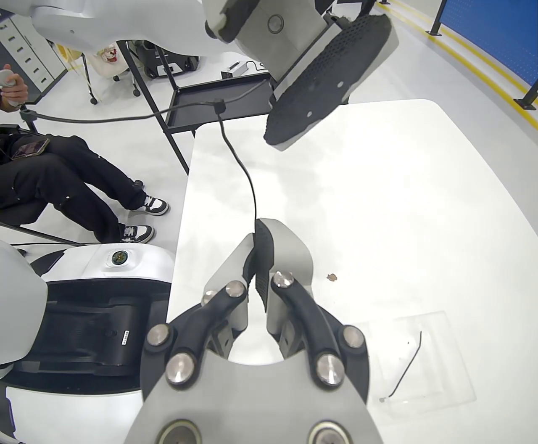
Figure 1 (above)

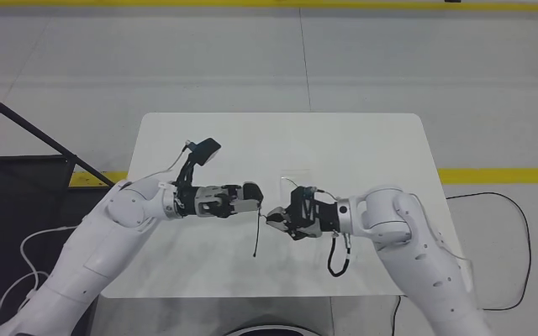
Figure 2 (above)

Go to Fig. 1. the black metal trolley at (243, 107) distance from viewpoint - 784mm
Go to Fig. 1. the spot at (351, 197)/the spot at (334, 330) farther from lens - the spot at (351, 197)
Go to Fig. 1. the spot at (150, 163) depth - 1224mm
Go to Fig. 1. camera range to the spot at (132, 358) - 560mm
